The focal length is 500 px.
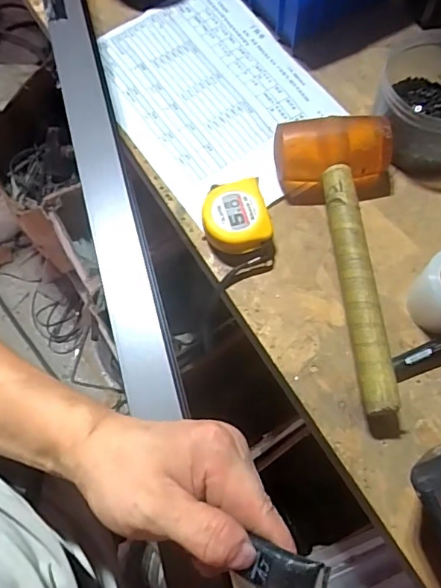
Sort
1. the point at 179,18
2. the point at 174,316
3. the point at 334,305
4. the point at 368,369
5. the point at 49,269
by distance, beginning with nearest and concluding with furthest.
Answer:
the point at 368,369
the point at 334,305
the point at 179,18
the point at 174,316
the point at 49,269

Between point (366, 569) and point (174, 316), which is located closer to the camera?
point (366, 569)

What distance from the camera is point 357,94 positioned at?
0.566m

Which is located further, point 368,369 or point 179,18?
point 179,18

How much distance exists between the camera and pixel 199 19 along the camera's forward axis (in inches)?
23.68

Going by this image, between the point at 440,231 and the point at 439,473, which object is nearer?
the point at 439,473

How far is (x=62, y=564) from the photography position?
0.302 m

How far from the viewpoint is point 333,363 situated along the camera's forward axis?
0.450 metres

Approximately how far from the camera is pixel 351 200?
18.10 inches

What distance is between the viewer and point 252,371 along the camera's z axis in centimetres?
86.0

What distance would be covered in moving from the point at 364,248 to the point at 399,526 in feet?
0.774

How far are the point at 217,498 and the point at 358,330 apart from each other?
21.5 cm

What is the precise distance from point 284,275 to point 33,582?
316 mm

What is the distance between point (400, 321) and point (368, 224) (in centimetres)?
10.6

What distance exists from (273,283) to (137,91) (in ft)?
0.895

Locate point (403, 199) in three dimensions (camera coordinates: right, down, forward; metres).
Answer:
(0.187, -0.097, 0.508)

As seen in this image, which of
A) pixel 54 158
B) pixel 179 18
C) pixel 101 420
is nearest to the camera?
pixel 101 420

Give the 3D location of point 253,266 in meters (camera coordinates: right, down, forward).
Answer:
(0.032, -0.026, 0.484)

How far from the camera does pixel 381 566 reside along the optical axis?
74.0 centimetres

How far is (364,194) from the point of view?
0.514 metres

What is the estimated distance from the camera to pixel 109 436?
11.21 inches

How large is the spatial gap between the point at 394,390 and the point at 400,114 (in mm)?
271

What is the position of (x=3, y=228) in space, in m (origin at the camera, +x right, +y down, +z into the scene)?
(-0.640, -0.194, 1.531)
